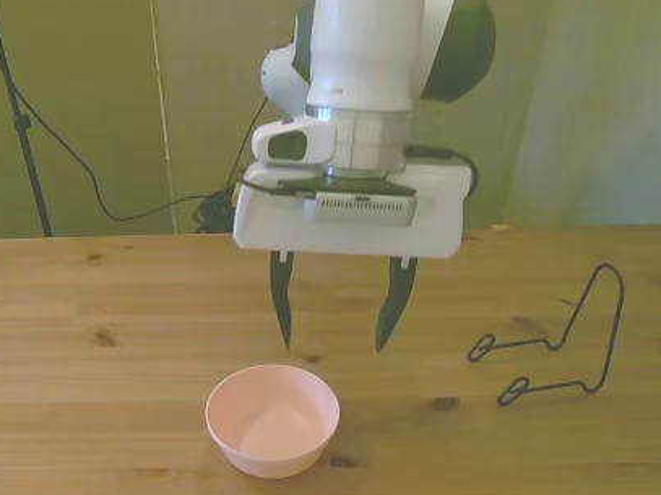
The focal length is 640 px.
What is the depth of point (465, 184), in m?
0.552
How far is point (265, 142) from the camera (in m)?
0.517
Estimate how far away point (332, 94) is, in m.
0.502
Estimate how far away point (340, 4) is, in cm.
47.8
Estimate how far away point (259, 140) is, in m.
0.519
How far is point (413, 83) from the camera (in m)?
0.577
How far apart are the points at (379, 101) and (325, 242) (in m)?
0.127
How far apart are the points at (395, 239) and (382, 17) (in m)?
0.181
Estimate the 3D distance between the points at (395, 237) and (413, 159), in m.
0.068
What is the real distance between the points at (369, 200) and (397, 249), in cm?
5.0
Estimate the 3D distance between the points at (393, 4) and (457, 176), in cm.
15.6
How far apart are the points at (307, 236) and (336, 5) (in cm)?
18.4
